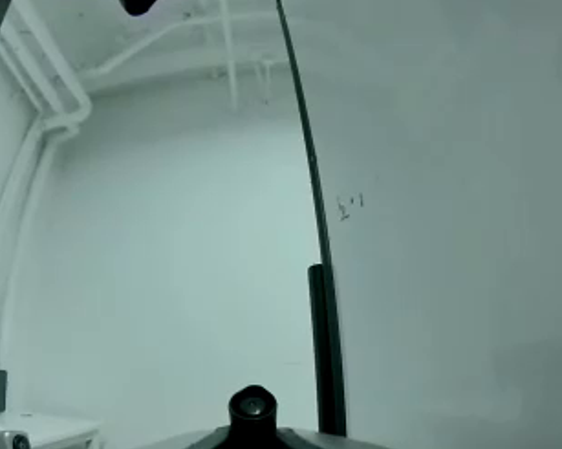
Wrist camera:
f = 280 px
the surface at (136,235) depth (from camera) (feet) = 5
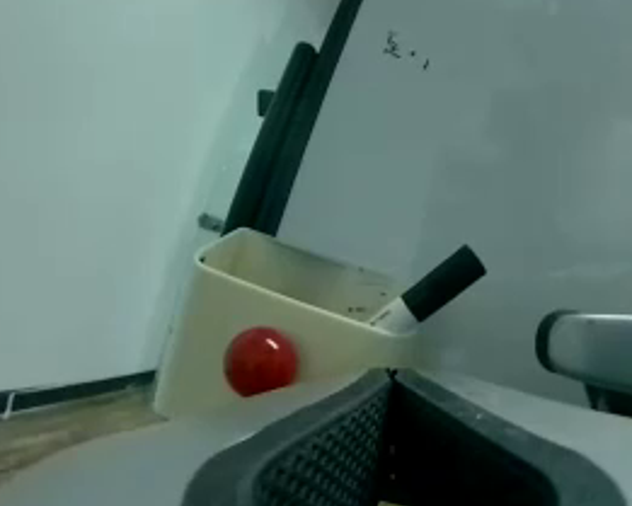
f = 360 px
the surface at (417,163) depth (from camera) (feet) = 1
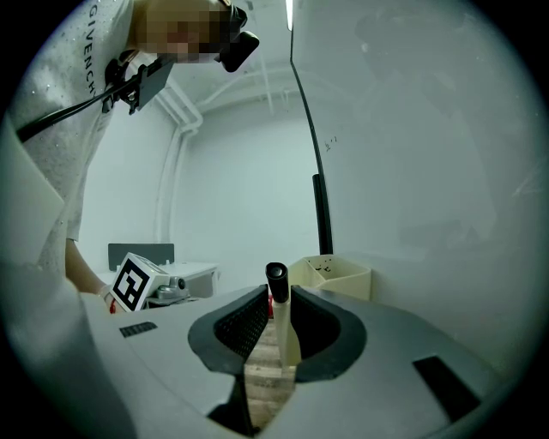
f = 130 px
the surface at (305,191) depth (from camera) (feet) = 5
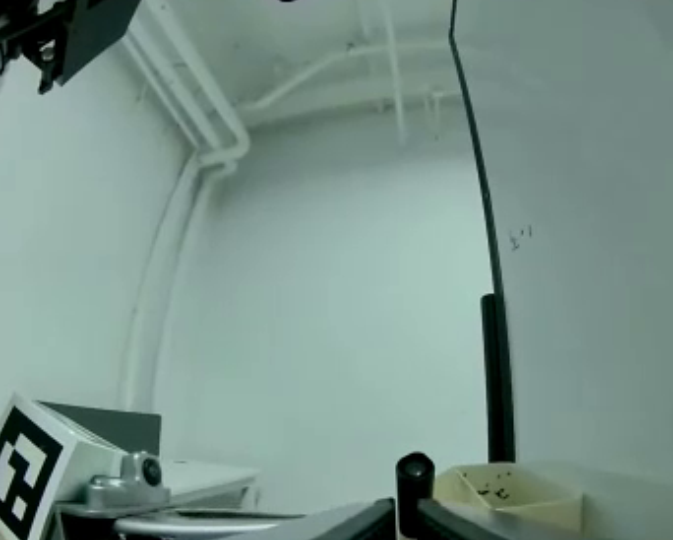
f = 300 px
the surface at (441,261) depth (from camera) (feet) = 5
